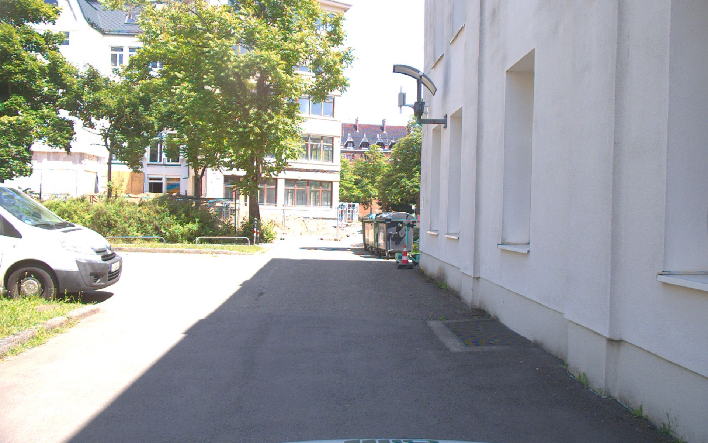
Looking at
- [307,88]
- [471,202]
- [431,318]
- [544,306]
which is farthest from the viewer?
[307,88]

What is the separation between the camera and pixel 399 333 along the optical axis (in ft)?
24.3

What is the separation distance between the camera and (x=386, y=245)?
61.9 feet

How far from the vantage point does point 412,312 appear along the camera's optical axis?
8.93 meters

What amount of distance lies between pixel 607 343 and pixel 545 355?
127 cm

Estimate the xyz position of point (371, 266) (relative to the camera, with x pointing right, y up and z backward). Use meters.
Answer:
(0.32, -1.25, -15.99)

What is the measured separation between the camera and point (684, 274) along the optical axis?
13.8 ft

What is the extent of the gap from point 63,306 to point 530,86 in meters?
6.89

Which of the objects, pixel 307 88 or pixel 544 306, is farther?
pixel 307 88

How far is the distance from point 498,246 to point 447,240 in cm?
360

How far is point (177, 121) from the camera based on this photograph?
86.8ft

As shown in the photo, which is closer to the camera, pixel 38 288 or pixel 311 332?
pixel 311 332

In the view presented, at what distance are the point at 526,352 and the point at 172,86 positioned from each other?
2570 centimetres

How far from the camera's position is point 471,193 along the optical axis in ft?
31.6

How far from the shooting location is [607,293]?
16.0 ft

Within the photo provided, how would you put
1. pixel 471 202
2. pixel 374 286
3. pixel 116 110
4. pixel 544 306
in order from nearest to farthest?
1. pixel 544 306
2. pixel 471 202
3. pixel 374 286
4. pixel 116 110

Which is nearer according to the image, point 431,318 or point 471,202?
point 431,318

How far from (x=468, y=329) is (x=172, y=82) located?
24672mm

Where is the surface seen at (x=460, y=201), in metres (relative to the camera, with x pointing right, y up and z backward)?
(1.99, 0.32, -11.84)

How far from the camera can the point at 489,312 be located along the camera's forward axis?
28.6ft

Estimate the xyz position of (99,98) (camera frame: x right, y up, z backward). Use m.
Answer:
(-10.27, 4.47, -23.46)

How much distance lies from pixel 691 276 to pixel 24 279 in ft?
29.0

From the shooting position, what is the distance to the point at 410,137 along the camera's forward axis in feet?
217
